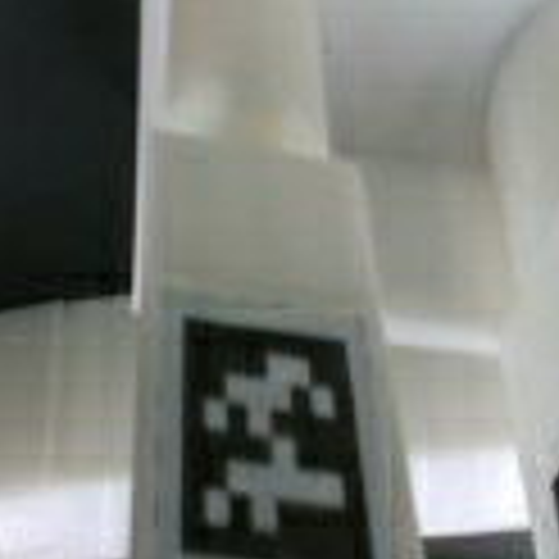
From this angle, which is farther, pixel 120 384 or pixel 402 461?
pixel 120 384

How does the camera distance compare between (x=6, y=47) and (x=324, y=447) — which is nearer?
(x=324, y=447)

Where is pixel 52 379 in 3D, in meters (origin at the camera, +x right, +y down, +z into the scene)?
(-0.053, 0.013, 0.162)

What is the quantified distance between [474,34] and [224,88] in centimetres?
5.8

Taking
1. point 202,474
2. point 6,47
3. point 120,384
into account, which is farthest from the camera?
point 120,384

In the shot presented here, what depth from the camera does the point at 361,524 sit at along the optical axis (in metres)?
0.08

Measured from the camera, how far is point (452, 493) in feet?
0.53

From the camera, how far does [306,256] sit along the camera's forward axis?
9.5 cm

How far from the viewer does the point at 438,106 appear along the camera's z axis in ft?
0.50

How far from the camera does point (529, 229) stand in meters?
0.14

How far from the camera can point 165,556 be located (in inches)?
2.81

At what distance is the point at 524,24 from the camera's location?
14.6cm

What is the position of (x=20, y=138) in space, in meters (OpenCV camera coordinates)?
(-0.054, -0.017, 0.148)

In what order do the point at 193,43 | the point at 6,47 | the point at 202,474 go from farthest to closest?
the point at 6,47 > the point at 193,43 > the point at 202,474

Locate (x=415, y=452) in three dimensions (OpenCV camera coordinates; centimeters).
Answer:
(2.9, 2.1, 15.6)

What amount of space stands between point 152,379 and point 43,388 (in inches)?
3.55

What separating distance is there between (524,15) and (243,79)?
0.204 ft

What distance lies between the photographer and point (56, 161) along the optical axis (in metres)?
0.15

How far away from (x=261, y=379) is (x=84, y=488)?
84mm

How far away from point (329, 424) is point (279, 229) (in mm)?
20

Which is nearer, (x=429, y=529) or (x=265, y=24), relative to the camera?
(x=265, y=24)

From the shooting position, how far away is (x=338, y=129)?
153 mm

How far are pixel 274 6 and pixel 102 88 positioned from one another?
4.1 cm
